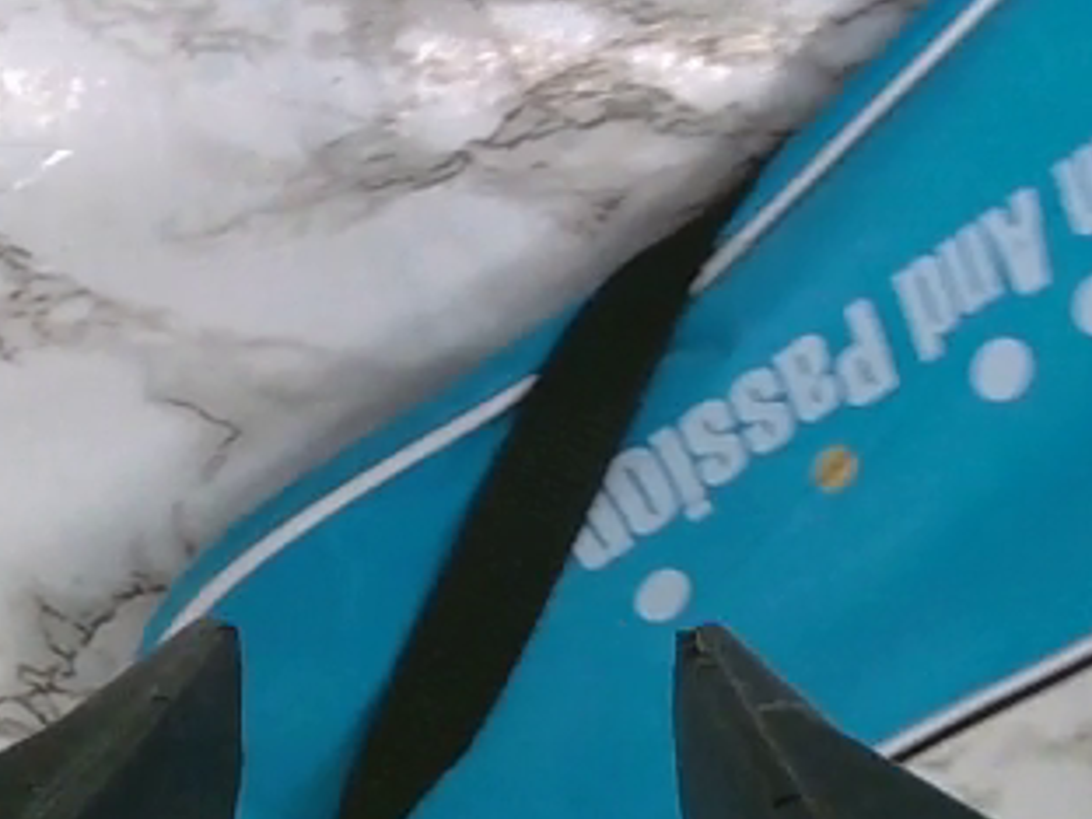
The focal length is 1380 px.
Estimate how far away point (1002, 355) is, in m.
0.254
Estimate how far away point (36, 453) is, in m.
0.246
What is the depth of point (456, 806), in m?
0.244
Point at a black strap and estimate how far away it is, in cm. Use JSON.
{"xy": [488, 596], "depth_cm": 23.3}
